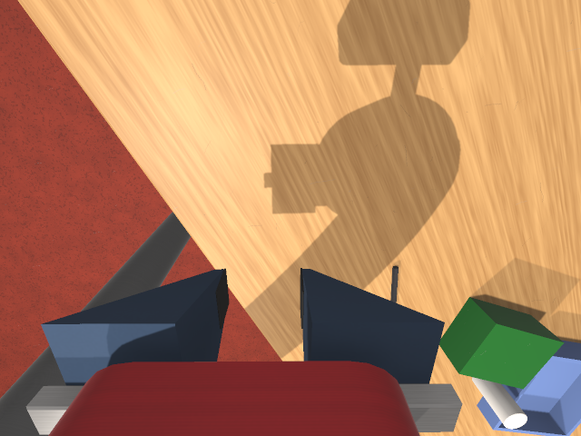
distance from camera to the block seen at x=497, y=343, in m? Answer in a sentence.
Answer:
It's 0.229 metres away.
Of the spot at x=362, y=263 and the tray seen at x=547, y=397, is the latter farther from the camera? (Y/N)
Answer:
Y
What depth does the camera see the cylinder seen at x=501, y=403 at, in m? Tell me briefly.
Answer:
Depth: 0.256 metres.
Judging from the image, how far is the tray seen at x=547, y=397 from the cylinder seen at x=501, y=403, in m? Answer in a sentence.
Answer:
I get 0.098 metres.
